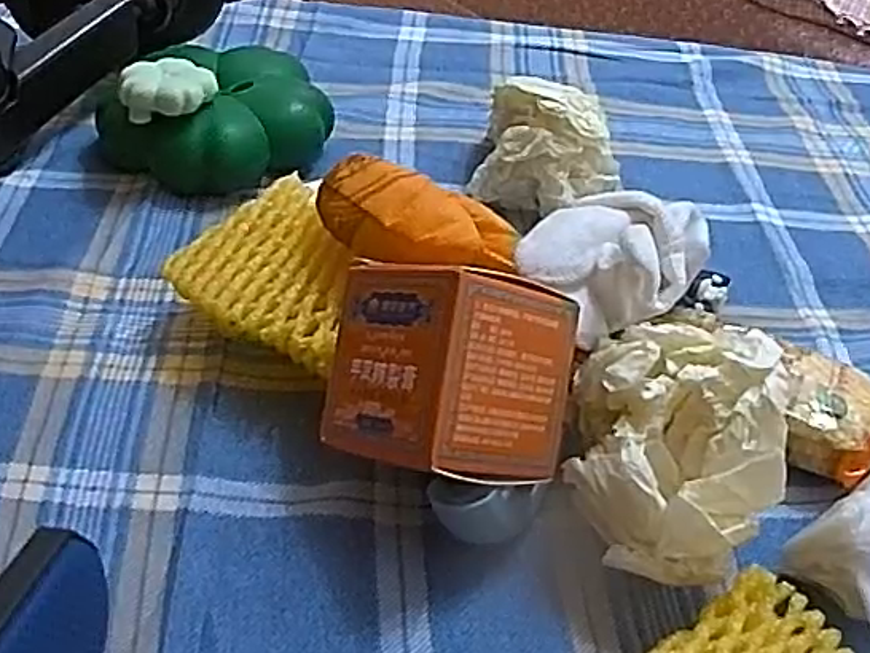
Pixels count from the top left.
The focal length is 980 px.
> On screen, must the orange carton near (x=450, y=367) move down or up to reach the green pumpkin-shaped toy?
up
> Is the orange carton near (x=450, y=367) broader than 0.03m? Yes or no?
yes
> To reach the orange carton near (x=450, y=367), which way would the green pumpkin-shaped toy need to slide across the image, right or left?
right
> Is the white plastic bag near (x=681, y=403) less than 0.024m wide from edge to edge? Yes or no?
no
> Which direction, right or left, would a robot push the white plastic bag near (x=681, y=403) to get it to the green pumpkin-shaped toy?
left
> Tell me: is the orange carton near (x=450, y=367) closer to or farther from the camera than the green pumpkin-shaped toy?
closer
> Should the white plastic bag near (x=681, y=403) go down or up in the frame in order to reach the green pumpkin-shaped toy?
up
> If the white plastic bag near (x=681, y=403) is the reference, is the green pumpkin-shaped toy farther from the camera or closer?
farther
